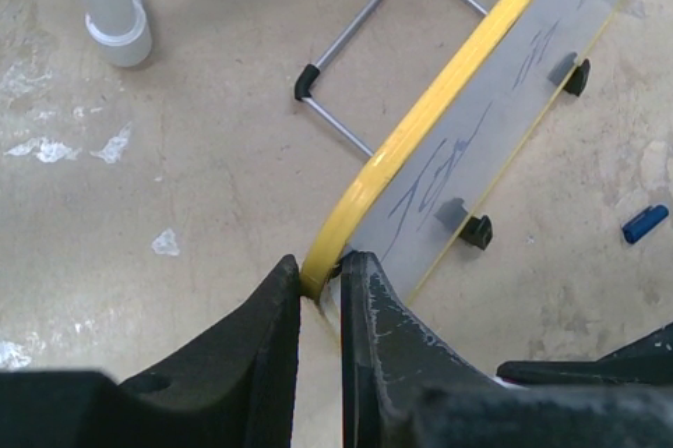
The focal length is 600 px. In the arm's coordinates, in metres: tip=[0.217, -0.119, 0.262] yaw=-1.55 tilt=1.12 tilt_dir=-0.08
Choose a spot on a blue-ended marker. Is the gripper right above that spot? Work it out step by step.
Blue-ended marker: at (652, 215)
Going straight down, the gripper lands at: (331, 259)
Gap right in the image: about 0.292 m
Gap up in the image: about 0.067 m
Image right, in the arm's axes = (cos(yaw), sin(yaw)) = (cos(-1.55), sin(-1.55)) = (0.021, -1.000)
Image up, in the arm's axes = (-sin(yaw), cos(yaw)) = (1.000, 0.021)
Move = gap right * image right + gap up * image up = 0.292 * (0.021, -1.000) + 0.067 * (1.000, 0.021) = (0.073, -0.291) m
New position = tip + move = (0.217, -0.119) + (0.073, -0.291) = (0.290, -0.410) m
Length of the move = sqrt(0.073^2 + (-0.291)^2) = 0.300 m
Lined up (within 0.02 m)? 0.300 >= 0.02, so no
